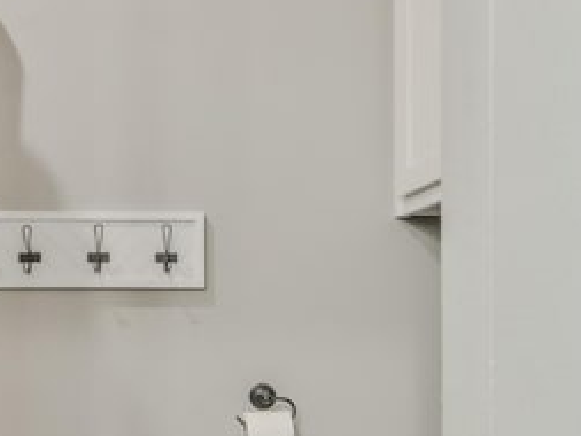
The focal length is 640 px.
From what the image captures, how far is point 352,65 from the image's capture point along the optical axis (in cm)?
189

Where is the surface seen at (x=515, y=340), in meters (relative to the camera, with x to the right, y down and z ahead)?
(0.25, 0.15, 0.80)

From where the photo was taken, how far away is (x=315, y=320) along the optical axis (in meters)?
1.75

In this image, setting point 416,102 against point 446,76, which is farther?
point 416,102

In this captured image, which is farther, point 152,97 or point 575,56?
point 152,97

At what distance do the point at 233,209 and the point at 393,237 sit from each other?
45cm

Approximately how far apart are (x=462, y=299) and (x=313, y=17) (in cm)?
122

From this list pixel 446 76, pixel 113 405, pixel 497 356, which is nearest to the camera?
pixel 497 356

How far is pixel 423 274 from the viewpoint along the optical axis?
6.03 ft

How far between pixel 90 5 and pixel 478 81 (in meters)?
1.24

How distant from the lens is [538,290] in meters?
0.82

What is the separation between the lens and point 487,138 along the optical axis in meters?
0.83

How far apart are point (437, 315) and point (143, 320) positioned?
80cm

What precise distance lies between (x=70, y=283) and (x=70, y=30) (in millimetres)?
680

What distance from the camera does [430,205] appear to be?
1.68 m

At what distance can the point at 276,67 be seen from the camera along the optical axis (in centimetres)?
184

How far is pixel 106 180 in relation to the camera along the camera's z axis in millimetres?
1682

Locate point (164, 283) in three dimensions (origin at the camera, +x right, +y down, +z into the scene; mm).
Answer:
(-340, 174, 1647)

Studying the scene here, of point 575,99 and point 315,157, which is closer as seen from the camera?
point 575,99

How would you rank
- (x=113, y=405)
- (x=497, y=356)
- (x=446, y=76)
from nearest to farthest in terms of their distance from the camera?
(x=497, y=356) < (x=446, y=76) < (x=113, y=405)

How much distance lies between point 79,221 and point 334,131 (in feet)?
2.41

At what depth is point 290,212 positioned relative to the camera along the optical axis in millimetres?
1788

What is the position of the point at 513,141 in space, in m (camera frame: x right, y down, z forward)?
(0.25, -0.08, 0.84)
